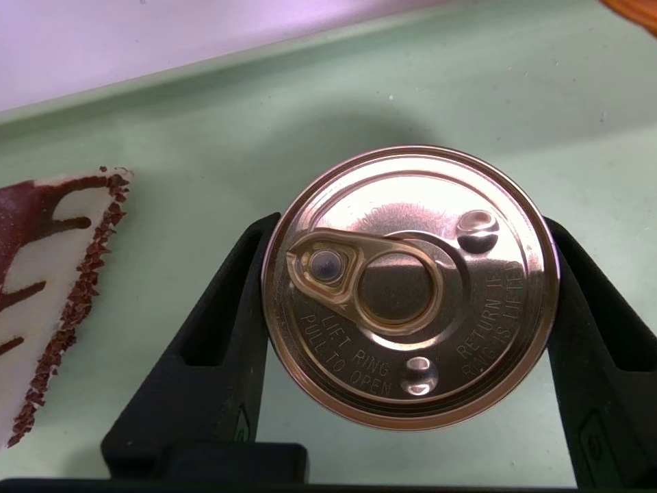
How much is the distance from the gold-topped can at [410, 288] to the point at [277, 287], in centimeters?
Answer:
around 3 centimeters
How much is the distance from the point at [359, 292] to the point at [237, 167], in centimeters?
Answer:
around 6 centimeters
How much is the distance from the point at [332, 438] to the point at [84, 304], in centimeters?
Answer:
around 9 centimeters
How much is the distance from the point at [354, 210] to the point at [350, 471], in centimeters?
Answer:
around 10 centimeters
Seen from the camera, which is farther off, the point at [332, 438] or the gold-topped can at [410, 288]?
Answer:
the point at [332, 438]
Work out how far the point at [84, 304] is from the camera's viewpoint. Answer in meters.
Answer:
around 0.13 meters
